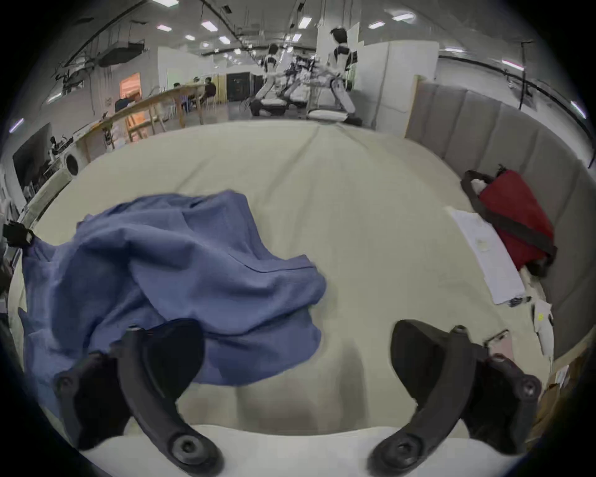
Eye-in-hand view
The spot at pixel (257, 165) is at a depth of 0.314 m.
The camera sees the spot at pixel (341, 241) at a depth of 0.193 m.
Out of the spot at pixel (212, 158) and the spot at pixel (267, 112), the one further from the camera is the spot at pixel (267, 112).
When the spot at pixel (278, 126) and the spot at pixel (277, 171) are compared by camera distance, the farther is the spot at pixel (278, 126).
